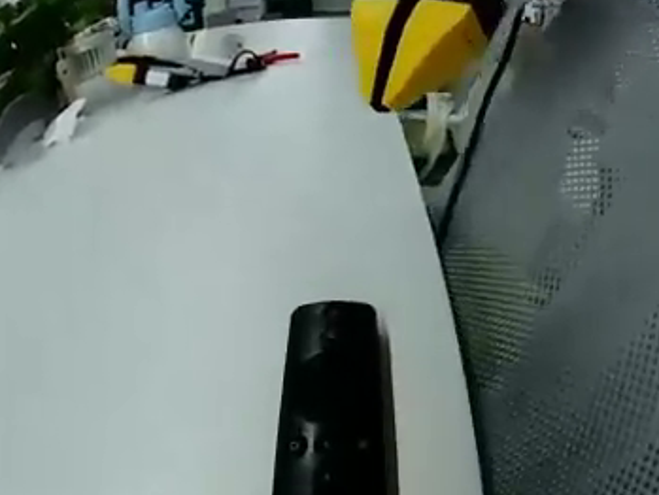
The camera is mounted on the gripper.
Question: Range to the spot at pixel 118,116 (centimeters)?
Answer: 48.1

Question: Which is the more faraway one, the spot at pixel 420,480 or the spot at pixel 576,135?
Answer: spot at pixel 576,135

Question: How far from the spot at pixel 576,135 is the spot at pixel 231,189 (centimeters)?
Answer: 22.2

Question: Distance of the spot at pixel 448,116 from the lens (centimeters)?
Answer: 92.2

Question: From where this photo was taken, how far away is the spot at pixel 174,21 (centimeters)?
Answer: 59.1

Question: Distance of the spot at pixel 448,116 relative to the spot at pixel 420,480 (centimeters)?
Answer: 93.6

